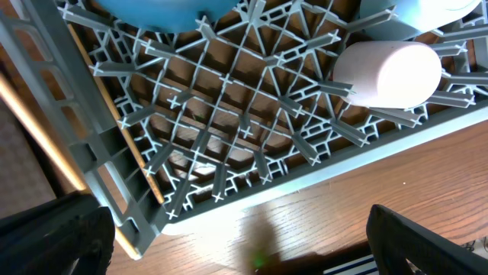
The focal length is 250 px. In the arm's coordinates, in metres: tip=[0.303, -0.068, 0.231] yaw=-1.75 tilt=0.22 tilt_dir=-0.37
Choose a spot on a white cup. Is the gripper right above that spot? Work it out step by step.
White cup: pixel (392, 69)
Going straight down, the gripper lands at: (235, 124)
Offset right in the picture ≈ 0.135 m
Offset up in the picture ≈ 0.066 m
Picture right, in the arm's axes = (cos(yaw), sin(yaw)) = (cos(-1.75), sin(-1.75)) = (-0.178, -0.984)
Picture up, in the arm's axes = (-sin(yaw), cos(yaw)) = (0.984, -0.178)
Move = offset right · picture right + offset up · picture up = 0.135 · (-0.178, -0.984) + 0.066 · (0.984, -0.178) = (0.041, -0.145) m
New position = tip + move = (0.303, -0.068) + (0.041, -0.145) = (0.344, -0.213) m
Distance to move = √(0.041² + (-0.145)²) = 0.151 m
Lined up (within 0.02 m)? 0.151 ≥ 0.02, so no
